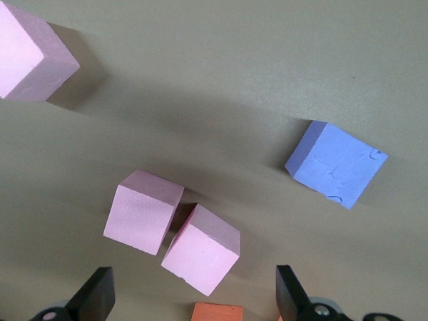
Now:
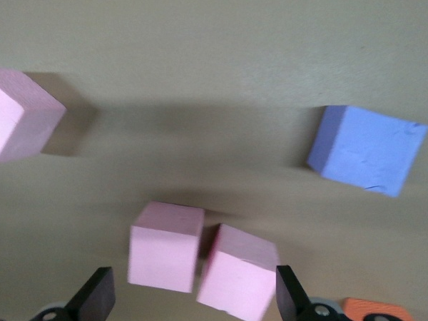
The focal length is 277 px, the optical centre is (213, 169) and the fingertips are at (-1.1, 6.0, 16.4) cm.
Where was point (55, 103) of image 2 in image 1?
[72, 58]
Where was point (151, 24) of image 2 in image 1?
[176, 10]
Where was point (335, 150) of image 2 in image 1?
[309, 157]
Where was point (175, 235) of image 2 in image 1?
[155, 201]
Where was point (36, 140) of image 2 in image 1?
[46, 88]
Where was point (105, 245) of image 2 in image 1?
[87, 199]
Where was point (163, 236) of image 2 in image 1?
[144, 200]
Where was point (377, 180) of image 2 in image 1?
[338, 192]
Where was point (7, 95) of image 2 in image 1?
[31, 39]
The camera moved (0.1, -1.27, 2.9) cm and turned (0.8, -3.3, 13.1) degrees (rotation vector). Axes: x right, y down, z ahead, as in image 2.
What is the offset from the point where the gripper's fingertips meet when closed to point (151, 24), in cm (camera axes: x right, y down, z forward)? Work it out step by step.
In image 1: (176, 10)
Lens distortion: small
Corrected for the turn = (176, 10) rotated by (-0.8, 3.3, -13.1) degrees = (158, 27)
Shift in x = 158 - 151 = 7 px, too small to triangulate
Depth by eye ≈ 26.2 cm
Right of the camera = (x - centre x) · depth / focal length = (151 - 213) · 26.2 / 277 = -5.9 cm
Down from the camera = (y - centre y) · depth / focal length = (24 - 169) · 26.2 / 277 = -13.7 cm
From the fingertips = (right, down, depth) - fingertips = (-5.9, -13.7, 26.2) - (-1.1, 6.0, 16.4) = (-4.8, -19.7, 9.8) cm
Between the fingers? no
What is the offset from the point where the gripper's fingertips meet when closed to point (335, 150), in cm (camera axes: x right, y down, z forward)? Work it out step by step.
In image 1: (309, 157)
Lens distortion: small
Corrected for the turn = (309, 157) rotated by (-0.8, 3.3, -13.1) degrees = (322, 137)
Shift in x = 322 - 335 = -13 px
Pixels from centre = 322 - 213 = 109 px
Depth = (focal length · move right - pixels from centre · move ahead) / shift = (277 · 0.1 - 109 · 2.9) / (-13) = (27.7 - 316.1) / (-13) = -288.4 / (-13) = 22.2 cm
Right of the camera = (x - centre x) · depth / focal length = (335 - 213) · 22.2 / 277 = 9.8 cm
Down from the camera = (y - centre y) · depth / focal length = (150 - 169) · 22.2 / 277 = -1.5 cm
From the fingertips = (right, down, depth) - fingertips = (9.8, -1.5, 22.2) - (-1.1, 6.0, 16.4) = (10.9, -7.5, 5.8) cm
Between the fingers? no
